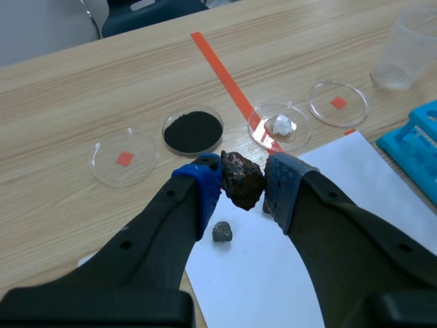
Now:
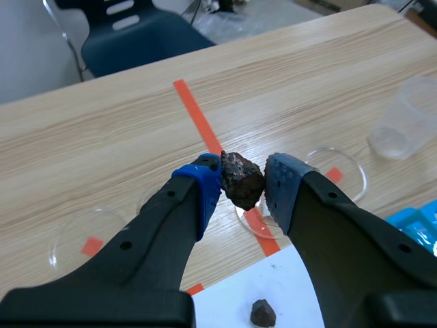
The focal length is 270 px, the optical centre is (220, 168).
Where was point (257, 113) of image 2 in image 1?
[267, 56]
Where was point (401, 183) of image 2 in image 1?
[401, 108]
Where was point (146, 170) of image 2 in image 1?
[169, 101]
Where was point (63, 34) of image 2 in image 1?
[88, 12]
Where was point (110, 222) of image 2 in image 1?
[140, 140]
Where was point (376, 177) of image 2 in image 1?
[377, 104]
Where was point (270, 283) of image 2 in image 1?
hidden
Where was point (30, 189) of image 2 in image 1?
[70, 118]
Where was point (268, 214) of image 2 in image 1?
[277, 131]
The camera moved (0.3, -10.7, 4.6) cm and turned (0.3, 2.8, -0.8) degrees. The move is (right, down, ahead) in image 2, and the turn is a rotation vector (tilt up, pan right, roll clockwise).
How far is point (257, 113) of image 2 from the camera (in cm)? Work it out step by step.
In image 1: (267, 56)
Lens distortion: small
Without the rotation = (267, 56) rotated by (-0.3, -2.8, 0.8) degrees = (255, 59)
Disparity in y = 59 − 113 = -54 px
Pixels from centre = 59 − 168 = -109 px
Depth = (focal length × move down − pixels from centre × move ahead) ÷ disparity = (270 × (-10.7) − (-109) × 4.6) ÷ (-54) = (-2889 − (-501.4)) ÷ (-54) = -2387.6 ÷ (-54) = 44.2 cm
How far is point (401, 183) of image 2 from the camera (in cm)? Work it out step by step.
In image 1: (401, 108)
Lens distortion: small
Without the rotation = (401, 108) rotated by (-0.3, -2.8, 0.8) degrees = (383, 114)
Disparity in y = 114 − 183 = -69 px
Pixels from centre = 114 − 168 = -54 px
Depth = (focal length × move down − pixels from centre × move ahead) ÷ disparity = (270 × (-10.7) − (-54) × 4.6) ÷ (-69) = (-2889 − (-248.4)) ÷ (-69) = -2640.6 ÷ (-69) = 38.3 cm
